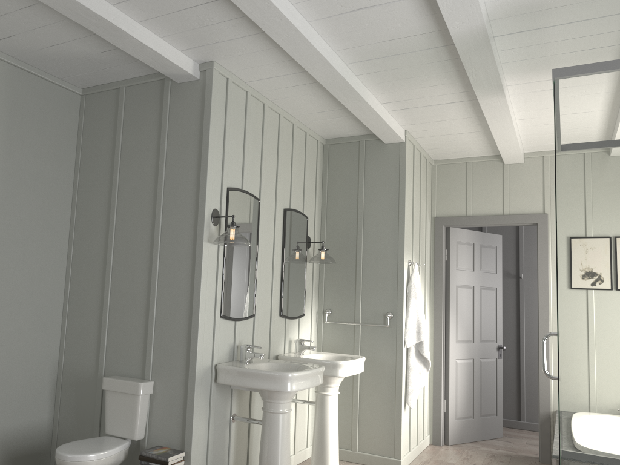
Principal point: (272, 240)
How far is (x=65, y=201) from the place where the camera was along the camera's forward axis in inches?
149

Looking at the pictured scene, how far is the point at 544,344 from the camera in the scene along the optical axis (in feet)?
8.41

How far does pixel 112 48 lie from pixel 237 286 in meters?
1.67

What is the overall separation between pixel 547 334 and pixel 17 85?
135 inches

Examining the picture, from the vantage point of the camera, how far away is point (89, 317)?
11.9 feet

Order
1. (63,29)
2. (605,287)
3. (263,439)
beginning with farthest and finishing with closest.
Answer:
1. (263,439)
2. (63,29)
3. (605,287)

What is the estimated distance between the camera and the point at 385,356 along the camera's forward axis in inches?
173

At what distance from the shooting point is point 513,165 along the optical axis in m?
5.06

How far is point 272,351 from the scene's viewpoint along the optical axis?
3963 mm

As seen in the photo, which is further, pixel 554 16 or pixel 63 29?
pixel 63 29

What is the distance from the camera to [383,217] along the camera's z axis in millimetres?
4551

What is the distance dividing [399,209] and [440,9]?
217 centimetres

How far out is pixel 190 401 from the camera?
10.3 feet

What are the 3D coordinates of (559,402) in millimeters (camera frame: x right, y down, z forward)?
(1170, 658, 2181)

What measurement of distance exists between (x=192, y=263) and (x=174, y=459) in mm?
1119

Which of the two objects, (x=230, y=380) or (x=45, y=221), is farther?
(x=45, y=221)

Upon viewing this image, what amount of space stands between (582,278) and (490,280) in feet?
11.6

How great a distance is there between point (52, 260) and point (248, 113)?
5.54 ft

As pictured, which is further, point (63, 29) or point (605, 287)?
point (63, 29)

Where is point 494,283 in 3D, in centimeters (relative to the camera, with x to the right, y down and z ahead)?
(233, 44, 561)

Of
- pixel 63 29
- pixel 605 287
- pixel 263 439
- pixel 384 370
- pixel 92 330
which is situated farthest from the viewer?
pixel 384 370

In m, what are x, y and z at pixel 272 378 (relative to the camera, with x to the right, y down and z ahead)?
(0.00, 0.80, 3.09)

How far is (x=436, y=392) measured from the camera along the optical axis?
16.8ft
